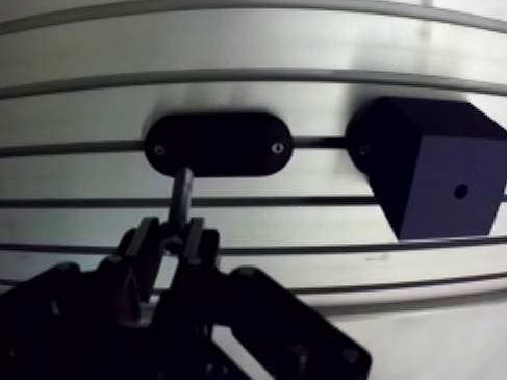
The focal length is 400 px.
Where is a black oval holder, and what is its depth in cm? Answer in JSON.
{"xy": [222, 144], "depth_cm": 26.6}
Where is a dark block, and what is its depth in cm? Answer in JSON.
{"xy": [433, 152], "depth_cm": 21.0}
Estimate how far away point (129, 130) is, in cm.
27.7
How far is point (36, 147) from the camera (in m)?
0.288
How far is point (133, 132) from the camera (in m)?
0.278
